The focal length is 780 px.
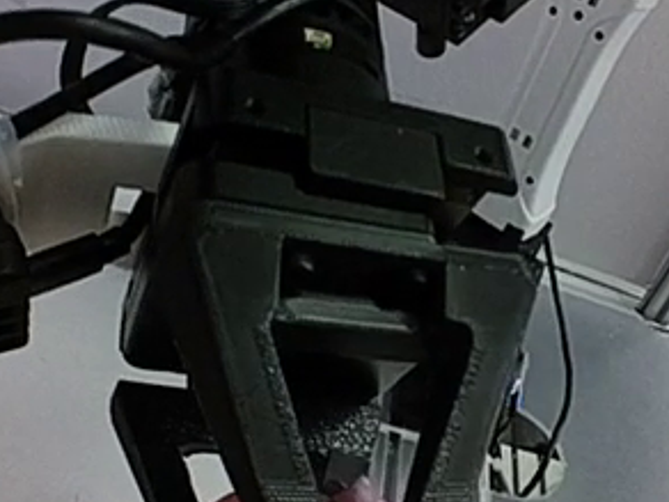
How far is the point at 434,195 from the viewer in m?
0.14

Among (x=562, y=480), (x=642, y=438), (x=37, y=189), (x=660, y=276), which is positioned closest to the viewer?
(x=37, y=189)

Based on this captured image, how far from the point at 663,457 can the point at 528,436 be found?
13.8 cm

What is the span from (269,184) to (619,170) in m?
0.68

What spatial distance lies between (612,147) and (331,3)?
604mm

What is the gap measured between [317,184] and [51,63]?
698 millimetres

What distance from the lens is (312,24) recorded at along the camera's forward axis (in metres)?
0.18

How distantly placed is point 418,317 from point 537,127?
0.39m

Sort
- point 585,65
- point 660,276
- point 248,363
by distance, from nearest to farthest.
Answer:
1. point 248,363
2. point 585,65
3. point 660,276

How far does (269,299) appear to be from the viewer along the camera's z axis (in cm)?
12.1

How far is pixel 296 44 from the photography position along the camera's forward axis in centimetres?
17.8

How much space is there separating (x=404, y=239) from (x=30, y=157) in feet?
0.24

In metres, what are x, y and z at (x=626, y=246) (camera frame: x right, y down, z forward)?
(0.307, -0.003, 0.781)

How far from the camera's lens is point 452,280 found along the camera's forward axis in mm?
134

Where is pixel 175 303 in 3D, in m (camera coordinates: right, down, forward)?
(-0.026, 0.009, 0.127)

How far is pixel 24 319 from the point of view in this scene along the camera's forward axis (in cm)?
15.0

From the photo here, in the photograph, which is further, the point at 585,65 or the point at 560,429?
the point at 560,429

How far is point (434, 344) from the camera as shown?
5.38 inches

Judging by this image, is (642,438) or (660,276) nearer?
(642,438)

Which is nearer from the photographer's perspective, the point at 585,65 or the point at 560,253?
the point at 585,65

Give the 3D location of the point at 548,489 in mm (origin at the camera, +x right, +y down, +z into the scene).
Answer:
(157, 178, 546)

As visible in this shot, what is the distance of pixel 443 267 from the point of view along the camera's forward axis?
0.13 meters

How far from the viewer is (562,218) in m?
0.78
